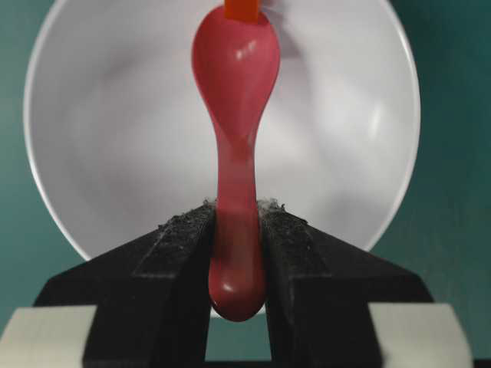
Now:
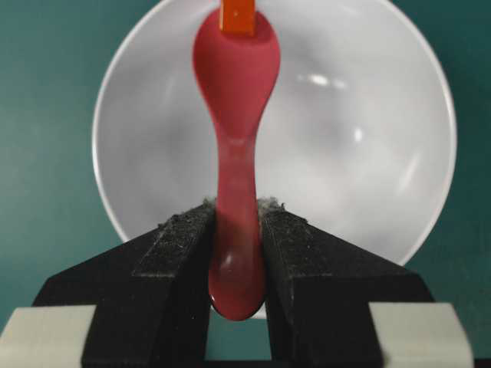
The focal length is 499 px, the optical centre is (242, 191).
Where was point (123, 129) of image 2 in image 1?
[81, 117]
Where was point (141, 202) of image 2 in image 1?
[109, 193]
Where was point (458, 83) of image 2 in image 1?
[441, 40]
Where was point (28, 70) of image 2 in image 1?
out of view
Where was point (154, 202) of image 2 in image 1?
[123, 190]
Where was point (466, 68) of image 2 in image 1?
[450, 23]
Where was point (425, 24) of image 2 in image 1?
out of view
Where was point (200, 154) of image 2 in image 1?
[168, 130]
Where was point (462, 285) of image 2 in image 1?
[437, 251]
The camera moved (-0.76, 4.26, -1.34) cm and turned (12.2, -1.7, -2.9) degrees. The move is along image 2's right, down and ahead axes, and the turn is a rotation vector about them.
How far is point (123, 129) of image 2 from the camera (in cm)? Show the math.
Same point in image 1: (81, 117)
Lens distortion: small
Corrected for the turn = (81, 117) rotated by (-12.2, 1.7, 2.9) degrees = (100, 216)
Shift in y = 216 − 129 = 87 px
Pixels from centre = 216 − 191 = 25 px
Depth = (focal length × move down − pixels from centre × move ahead) ÷ shift = (499 × 4.26 − 25 × (-1.34)) ÷ 87 = (2125.74 − (-33.5)) ÷ 87 = 2159.24 ÷ 87 = 24.8 cm
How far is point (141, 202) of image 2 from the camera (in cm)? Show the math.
Same point in image 1: (109, 193)
Lens distortion: small
Corrected for the turn = (109, 193) rotated by (-12.2, 1.7, 2.9) degrees = (119, 294)
Shift in y = 294 − 202 = 92 px
Pixels from centre = 294 − 191 = 103 px
Depth = (focal length × move down − pixels from centre × move ahead) ÷ shift = (499 × 4.26 − 103 × (-1.34)) ÷ 92 = (2125.74 − (-138.02)) ÷ 92 = 2263.76 ÷ 92 = 24.6 cm
